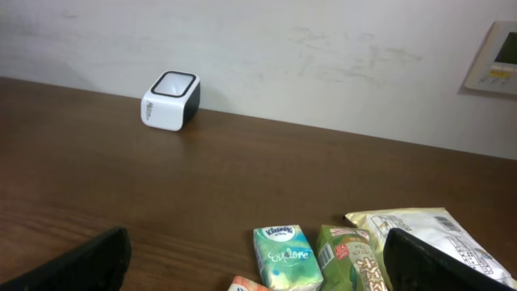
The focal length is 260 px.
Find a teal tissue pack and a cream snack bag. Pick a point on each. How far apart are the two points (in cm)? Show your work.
Teal tissue pack: at (287, 263), depth ≈ 25.7 cm
Cream snack bag: at (430, 223), depth ≈ 29.7 cm
Offset in the image plane ≈ 17.0 cm
Depth offset = 29.7 - 25.7 = 4.0 cm
Straight-line distance = sqrt(offset in the image plane^2 + depth offset^2) = sqrt(17.0^2 + 4.0^2) = 17.5 cm
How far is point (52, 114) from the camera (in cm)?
54.0
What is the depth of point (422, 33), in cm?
50.3
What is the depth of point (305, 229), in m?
0.34
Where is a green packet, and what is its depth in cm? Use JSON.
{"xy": [349, 265], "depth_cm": 23.7}
